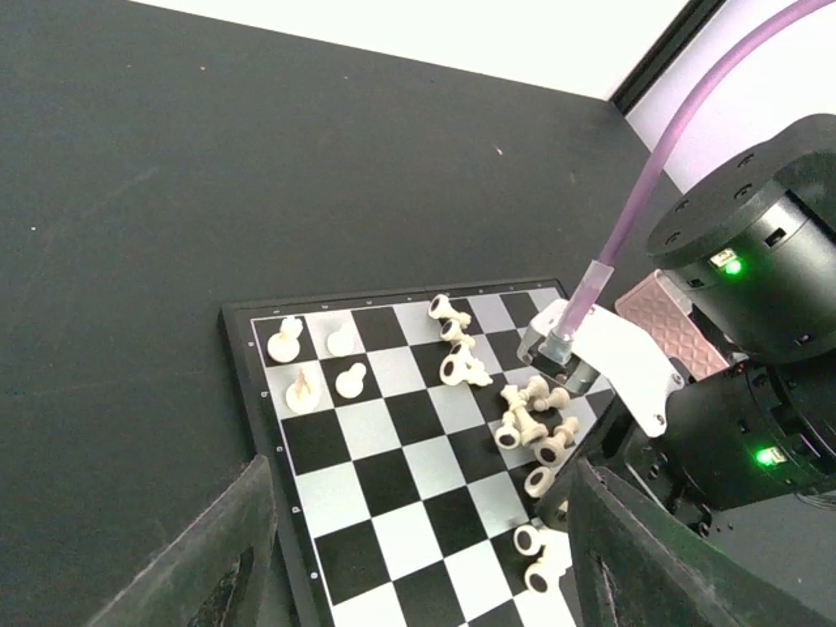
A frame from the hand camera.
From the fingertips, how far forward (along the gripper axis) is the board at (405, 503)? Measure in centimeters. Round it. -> 13 cm from the fingertips.
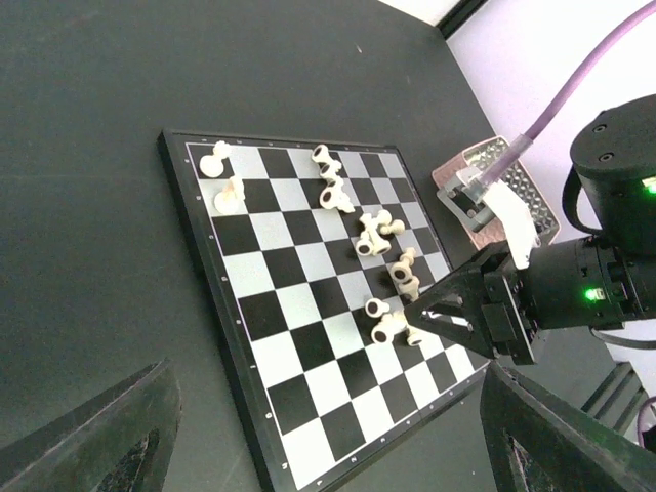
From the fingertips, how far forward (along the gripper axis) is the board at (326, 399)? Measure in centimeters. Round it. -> 14 cm from the fingertips.
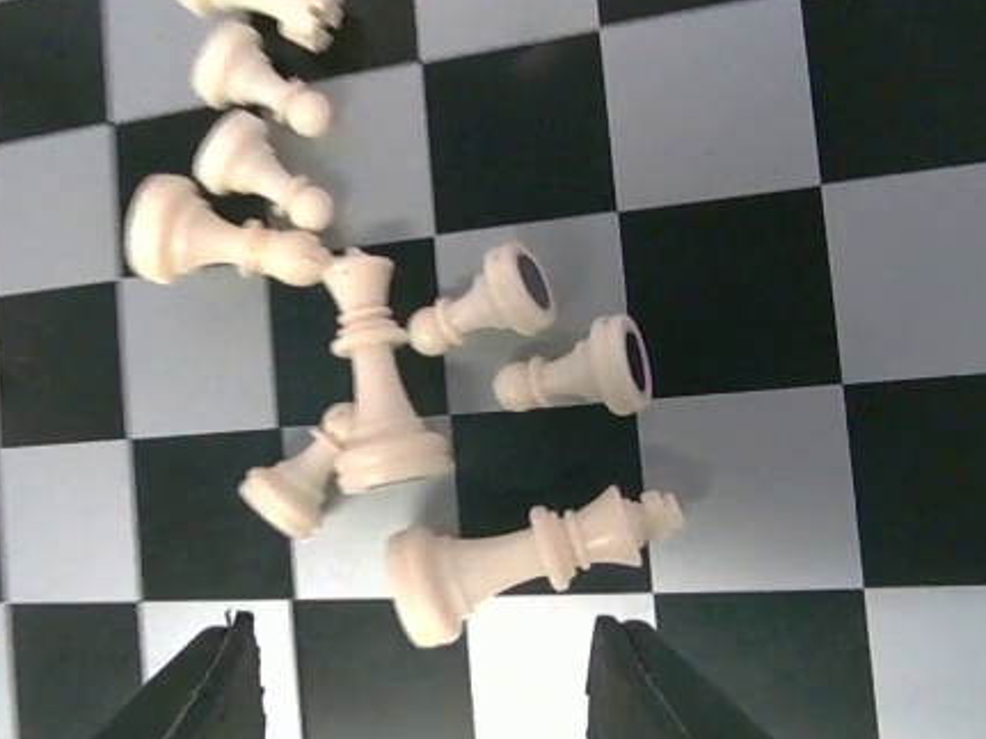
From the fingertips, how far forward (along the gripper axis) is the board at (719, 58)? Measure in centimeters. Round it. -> 8 cm from the fingertips.
